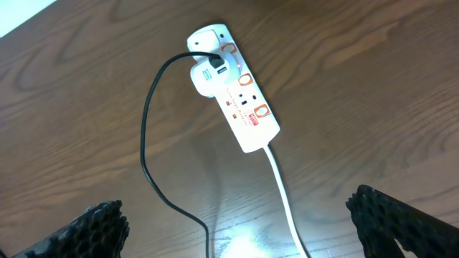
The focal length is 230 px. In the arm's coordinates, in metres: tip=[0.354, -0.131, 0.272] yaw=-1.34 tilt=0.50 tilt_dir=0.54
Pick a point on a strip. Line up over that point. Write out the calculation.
Strip: pixel (237, 97)
Going straight down, the gripper lands at: (257, 158)
Gap right in the picture ≈ -0.028 m
Gap up in the picture ≈ 0.094 m
Picture right, in the arm's axes = (cos(yaw), sin(yaw)) = (cos(-1.34), sin(-1.34)) = (0.229, -0.973)
Picture up, in the arm's axes = (-sin(yaw), cos(yaw)) = (0.973, 0.229)
Move = gap right × picture right + gap up × picture up = -0.028 × (0.229, -0.973) + 0.094 × (0.973, 0.229) = (0.085, 0.049) m
Goal = tip + move = (0.354, -0.131) + (0.085, 0.049) = (0.439, -0.082) m
Length of the move = √(0.085² + 0.049²) = 0.098 m
Lined up already (within 0.02 m)? 0.098 ≥ 0.02, so no
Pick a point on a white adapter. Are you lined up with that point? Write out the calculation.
White adapter: pixel (206, 77)
Going straight down, the gripper lands at: (257, 158)
Gap right in the picture ≈ -0.066 m
Gap up in the picture ≈ 0.116 m
Picture right, in the arm's axes = (cos(yaw), sin(yaw)) = (cos(-1.34), sin(-1.34)) = (0.229, -0.973)
Picture up, in the arm's axes = (-sin(yaw), cos(yaw)) = (0.973, 0.229)
Move = gap right × picture right + gap up × picture up = -0.066 × (0.229, -0.973) + 0.116 × (0.973, 0.229) = (0.098, 0.091) m
Goal = tip + move = (0.354, -0.131) + (0.098, 0.091) = (0.452, -0.040) m
Length of the move = √(0.098² + 0.091²) = 0.134 m
Lined up (within 0.02 m)? 0.134 ≥ 0.02, so no
